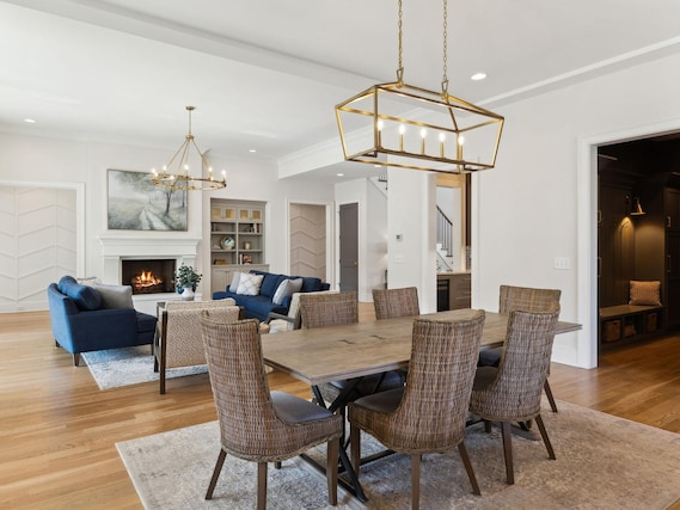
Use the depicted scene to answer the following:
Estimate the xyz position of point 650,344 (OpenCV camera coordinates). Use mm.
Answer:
(3826, 1105, 5742)

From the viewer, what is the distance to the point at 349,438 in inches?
102

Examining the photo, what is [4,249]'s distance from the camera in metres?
8.45

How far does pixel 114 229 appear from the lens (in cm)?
771

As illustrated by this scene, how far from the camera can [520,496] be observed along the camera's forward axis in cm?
227

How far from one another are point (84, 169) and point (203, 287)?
9.63 feet

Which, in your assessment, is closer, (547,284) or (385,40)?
(385,40)

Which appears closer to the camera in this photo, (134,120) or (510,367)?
(510,367)

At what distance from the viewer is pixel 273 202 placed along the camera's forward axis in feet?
31.6

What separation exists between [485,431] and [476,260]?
9.51ft

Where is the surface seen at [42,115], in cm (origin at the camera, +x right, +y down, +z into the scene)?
(-422, -198, 633)

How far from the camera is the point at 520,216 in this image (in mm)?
5210

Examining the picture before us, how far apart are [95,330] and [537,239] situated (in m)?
4.77

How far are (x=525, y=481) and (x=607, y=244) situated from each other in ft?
14.9

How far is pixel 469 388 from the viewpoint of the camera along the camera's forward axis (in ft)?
7.08

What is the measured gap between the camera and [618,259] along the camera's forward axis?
6.21 meters

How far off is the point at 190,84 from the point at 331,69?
5.77 feet

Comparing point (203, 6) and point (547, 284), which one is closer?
point (203, 6)

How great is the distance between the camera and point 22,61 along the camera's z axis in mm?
4447

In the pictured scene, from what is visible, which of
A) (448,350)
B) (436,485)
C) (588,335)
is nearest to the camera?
(448,350)

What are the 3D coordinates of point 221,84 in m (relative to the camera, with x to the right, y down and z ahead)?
(-1.34, -1.93, 5.10)

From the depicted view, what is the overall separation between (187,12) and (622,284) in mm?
6131

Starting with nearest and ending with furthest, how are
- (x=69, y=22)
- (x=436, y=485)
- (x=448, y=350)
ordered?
(x=448, y=350) → (x=436, y=485) → (x=69, y=22)
